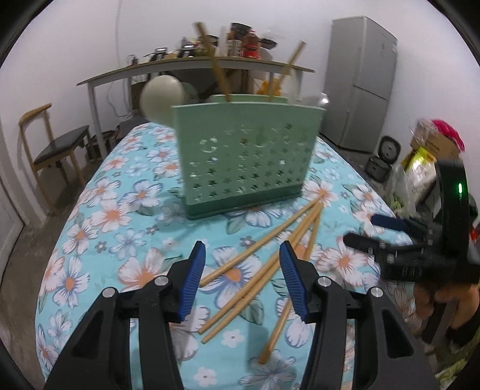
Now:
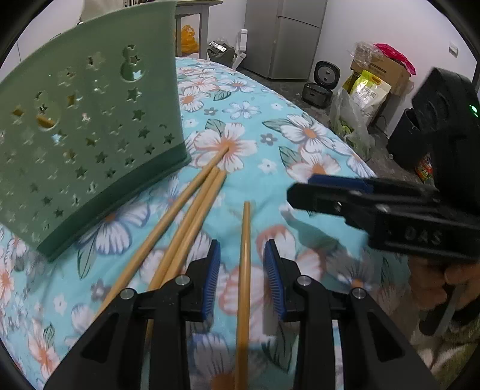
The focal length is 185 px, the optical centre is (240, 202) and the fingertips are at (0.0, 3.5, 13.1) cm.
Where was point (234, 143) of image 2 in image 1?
[327, 193]
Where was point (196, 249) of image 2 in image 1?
[306, 236]
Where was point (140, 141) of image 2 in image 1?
[277, 176]
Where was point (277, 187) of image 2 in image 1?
[347, 219]
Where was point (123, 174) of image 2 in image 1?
[261, 190]
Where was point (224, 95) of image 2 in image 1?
[320, 161]
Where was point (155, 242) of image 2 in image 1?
[286, 227]
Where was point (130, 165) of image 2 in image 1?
[266, 187]
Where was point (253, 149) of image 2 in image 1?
[336, 198]
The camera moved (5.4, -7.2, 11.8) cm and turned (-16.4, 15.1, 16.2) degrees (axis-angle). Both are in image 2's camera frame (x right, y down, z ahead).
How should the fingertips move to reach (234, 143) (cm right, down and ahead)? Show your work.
Same point in image 1: (327, 193)
Lens distortion: too large to triangulate
Depth ≈ 18.0 cm
Right of the camera ≈ -0.6 cm
Down from the camera ≈ -5.9 cm
Offset = (right, down, depth) − fingertips = (-0.6, -5.9, 18.0) − (0.0, 3.5, 13.1) = (-0.6, -9.4, 4.9) cm
Between the fingers? no
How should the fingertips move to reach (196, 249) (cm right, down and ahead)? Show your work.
Same point in image 1: (306, 236)
Lens distortion: small
Without the rotation = (306, 236) rotated by (16.4, -15.1, -16.2) degrees = (254, 171)
Shift in y = 171 − 249 = -78 px
Pixels from centre = 171 − 202 = -31 px
Depth = (focal length × move down − pixels from centre × move ahead) / shift = (185 × (-7.2) − (-31) × 11.8) / (-78) = (-1332 − (-365.8)) / (-78) = -966.2 / (-78) = 12.4 cm
Right of the camera ≈ -3.1 cm
Down from the camera ≈ 3.3 cm
Offset = (right, down, depth) − fingertips = (-3.1, 3.3, 12.4) − (0.0, 3.5, 13.1) = (-3.1, -0.2, -0.7) cm
Between the fingers? maybe
